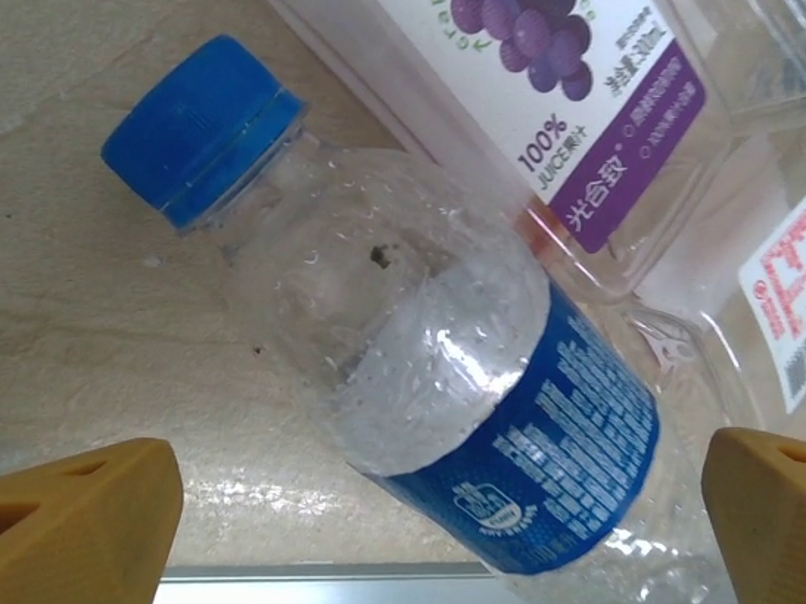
Which vertical direction in the image leads the gripper toward the grape-label bottle at (556, 92)?
Up.
Horizontally, is the grape-label bottle at (556, 92) on the left of the gripper?
No.
